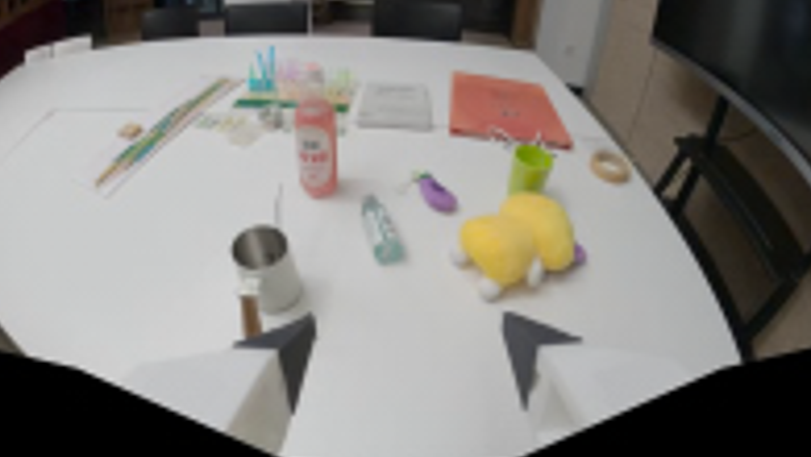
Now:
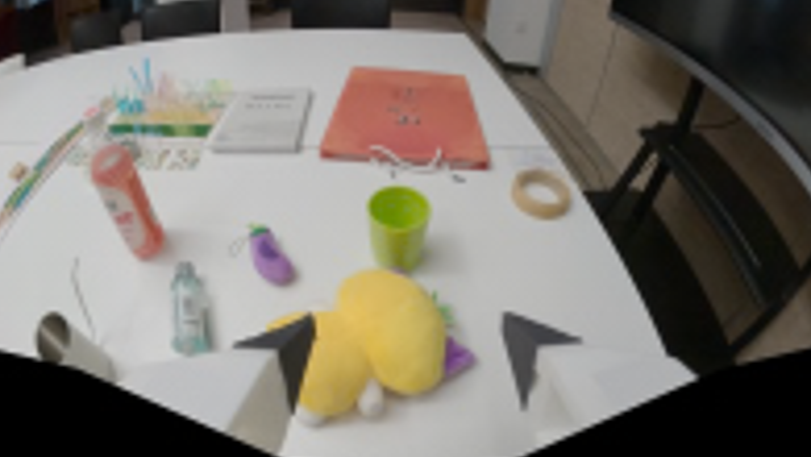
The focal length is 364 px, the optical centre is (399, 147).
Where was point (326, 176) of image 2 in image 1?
[459, 146]
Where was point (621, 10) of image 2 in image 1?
[661, 36]
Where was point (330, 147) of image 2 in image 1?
[458, 126]
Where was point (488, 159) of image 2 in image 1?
[571, 143]
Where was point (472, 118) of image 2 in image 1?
[554, 115]
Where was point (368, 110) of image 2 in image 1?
[476, 103]
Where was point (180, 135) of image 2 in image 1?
hidden
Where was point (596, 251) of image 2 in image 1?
[650, 206]
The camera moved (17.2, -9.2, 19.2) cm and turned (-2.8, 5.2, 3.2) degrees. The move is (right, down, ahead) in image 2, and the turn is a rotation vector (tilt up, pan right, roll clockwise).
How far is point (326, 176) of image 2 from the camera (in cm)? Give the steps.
Same point in image 1: (459, 146)
Lens distortion: small
With the camera's turn undone = (459, 146) rotated by (2.8, -5.2, -3.2) degrees = (425, 126)
Shift in x = 425 - 326 = 99 px
Pixels from centre = 425 - 399 = 26 px
Depth = (focal length * move right - pixels from centre * move ahead) / shift = (364 * 17.2 - 26 * 19.2) / 99 = (6260.8 - 499.2) / 99 = 5761.6 / 99 = 58.2 cm
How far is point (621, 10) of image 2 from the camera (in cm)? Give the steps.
Same point in image 1: (661, 36)
Lens distortion: too large to triangulate
Depth ~ 126.0 cm
